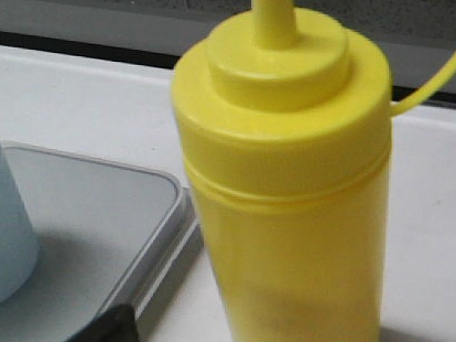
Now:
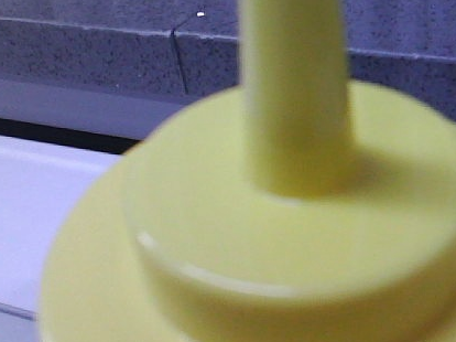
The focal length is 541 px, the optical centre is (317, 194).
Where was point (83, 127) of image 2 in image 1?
[99, 41]
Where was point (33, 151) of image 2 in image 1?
[60, 61]
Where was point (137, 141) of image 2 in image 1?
[145, 53]
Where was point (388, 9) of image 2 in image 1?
out of view
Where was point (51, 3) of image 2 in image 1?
out of view
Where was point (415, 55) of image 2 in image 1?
out of view
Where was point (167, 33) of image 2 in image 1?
out of view
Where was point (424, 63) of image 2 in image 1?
out of view
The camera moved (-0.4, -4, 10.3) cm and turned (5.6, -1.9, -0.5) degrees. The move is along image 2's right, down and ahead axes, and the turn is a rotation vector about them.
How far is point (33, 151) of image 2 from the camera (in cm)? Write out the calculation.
Same point in image 1: (60, 61)
Lens distortion: small
With the camera's turn undone = (60, 61) rotated by (-5.6, 1.9, 0.5) degrees = (87, 115)
Disparity in x = 87 - 33 = 54 px
Pixels from centre = 87 - 317 = -230 px
Depth = (focal length * move right - pixels from centre * move ahead) / disparity = (541 * (-0.4) - (-230) * 10.3) / 54 = (-216.4 - (-2369)) / 54 = 2152.6 / 54 = 39.9 cm
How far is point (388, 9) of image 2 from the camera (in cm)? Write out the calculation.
Same point in image 1: out of view, so can't triangulate
Depth by eye ≈ 31.8 cm
